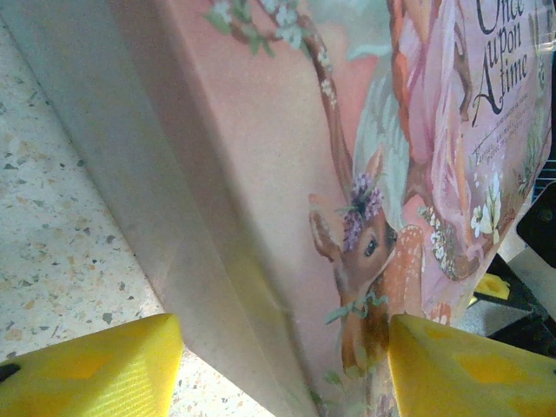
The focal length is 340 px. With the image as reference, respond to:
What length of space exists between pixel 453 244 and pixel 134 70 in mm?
111

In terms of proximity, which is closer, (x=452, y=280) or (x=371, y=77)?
(x=371, y=77)

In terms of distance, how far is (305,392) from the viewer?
0.242ft

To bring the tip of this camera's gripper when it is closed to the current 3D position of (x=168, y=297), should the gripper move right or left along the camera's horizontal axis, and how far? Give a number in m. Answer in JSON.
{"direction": "left", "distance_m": 0.040}

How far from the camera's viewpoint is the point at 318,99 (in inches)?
2.43

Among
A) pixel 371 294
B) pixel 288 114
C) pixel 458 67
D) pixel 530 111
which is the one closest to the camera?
pixel 288 114

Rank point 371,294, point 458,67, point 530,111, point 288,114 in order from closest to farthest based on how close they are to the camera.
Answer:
point 288,114, point 371,294, point 458,67, point 530,111

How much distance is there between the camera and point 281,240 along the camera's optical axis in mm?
59

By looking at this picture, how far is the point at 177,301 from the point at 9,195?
6.0 centimetres

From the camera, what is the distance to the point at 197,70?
0.046m

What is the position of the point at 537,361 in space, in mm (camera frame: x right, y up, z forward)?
(50, -30, 65)

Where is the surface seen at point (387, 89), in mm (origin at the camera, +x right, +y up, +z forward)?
(25, 27, 77)

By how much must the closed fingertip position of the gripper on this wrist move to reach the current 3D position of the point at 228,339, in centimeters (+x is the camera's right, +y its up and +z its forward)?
(-1.5, -0.2, 0.0)

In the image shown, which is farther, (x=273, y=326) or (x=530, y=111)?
(x=530, y=111)

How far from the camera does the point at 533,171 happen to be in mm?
195

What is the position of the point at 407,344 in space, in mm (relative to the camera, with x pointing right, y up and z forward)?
(31, -32, 79)

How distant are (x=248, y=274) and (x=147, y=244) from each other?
53 mm

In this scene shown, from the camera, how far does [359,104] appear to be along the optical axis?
70 mm

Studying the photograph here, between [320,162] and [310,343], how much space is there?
36 mm

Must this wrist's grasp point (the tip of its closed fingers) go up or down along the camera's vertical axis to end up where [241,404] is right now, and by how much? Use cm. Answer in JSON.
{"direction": "down", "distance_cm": 6.5}

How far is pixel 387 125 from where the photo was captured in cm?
7.9

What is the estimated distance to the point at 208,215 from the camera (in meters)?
0.062

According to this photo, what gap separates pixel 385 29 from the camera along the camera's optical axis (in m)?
0.073

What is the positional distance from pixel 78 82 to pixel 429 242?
4.01 inches

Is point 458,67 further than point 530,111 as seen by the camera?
No

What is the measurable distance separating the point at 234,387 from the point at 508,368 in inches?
5.22

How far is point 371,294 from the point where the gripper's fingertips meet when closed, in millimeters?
28
